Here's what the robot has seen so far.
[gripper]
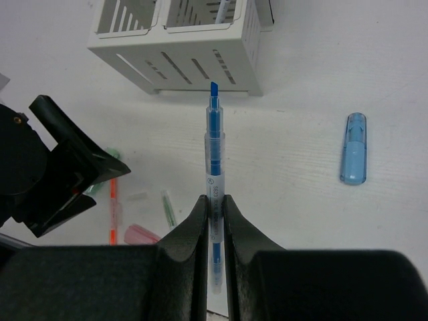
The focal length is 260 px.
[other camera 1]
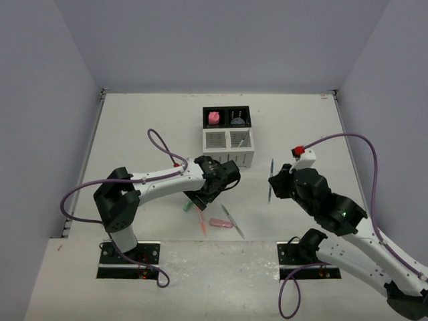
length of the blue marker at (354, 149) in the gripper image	87 mm
